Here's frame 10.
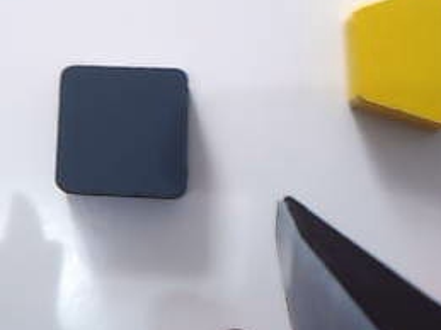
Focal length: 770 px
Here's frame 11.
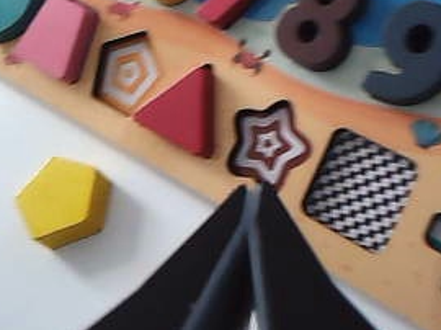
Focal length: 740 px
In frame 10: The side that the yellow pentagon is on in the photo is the right.
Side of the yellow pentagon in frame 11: left.
